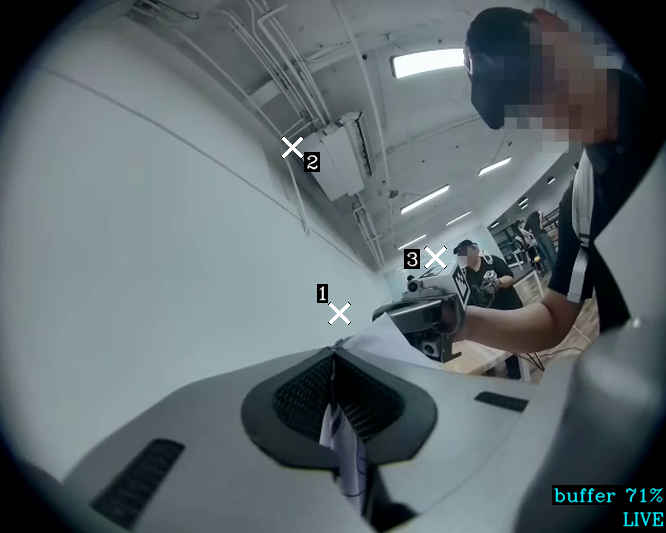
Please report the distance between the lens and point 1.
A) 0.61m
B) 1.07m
B) 1.07m
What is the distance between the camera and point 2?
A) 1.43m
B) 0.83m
A) 1.43m
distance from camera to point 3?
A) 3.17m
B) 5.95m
B) 5.95m
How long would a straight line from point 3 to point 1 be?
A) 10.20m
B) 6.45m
B) 6.45m
